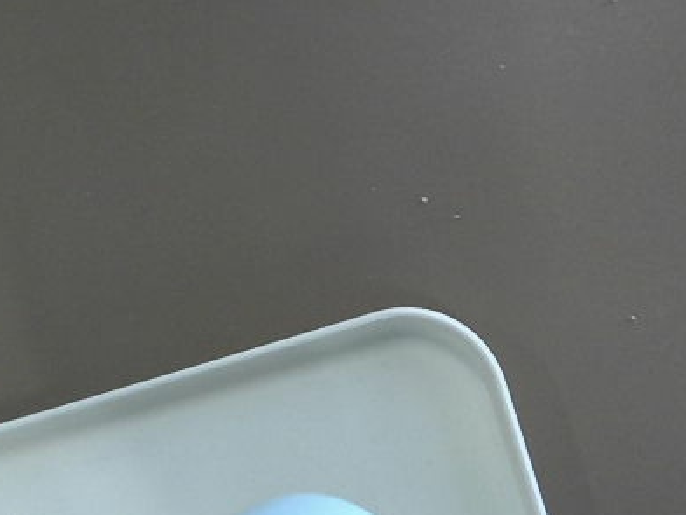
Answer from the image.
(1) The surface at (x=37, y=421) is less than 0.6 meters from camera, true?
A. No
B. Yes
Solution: B.
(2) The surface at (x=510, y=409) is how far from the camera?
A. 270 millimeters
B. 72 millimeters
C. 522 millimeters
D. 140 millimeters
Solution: A.
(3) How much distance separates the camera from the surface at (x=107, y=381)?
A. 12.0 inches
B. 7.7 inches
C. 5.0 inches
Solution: A.
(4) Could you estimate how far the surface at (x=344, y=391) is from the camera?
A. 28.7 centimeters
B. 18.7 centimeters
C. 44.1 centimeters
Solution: A.
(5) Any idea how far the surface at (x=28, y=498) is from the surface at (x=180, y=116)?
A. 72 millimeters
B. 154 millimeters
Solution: B.
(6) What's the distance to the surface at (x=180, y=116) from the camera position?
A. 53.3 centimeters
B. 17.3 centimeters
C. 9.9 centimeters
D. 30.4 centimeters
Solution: D.
